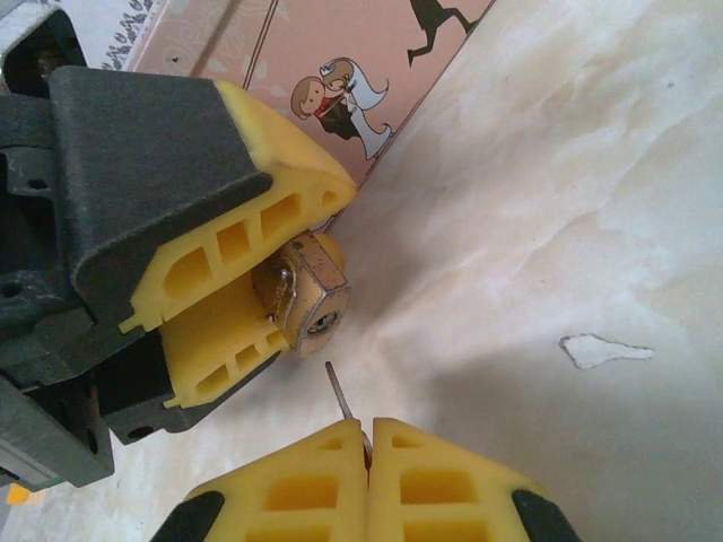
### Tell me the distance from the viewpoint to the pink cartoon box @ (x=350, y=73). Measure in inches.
Approx. 5.9 inches.

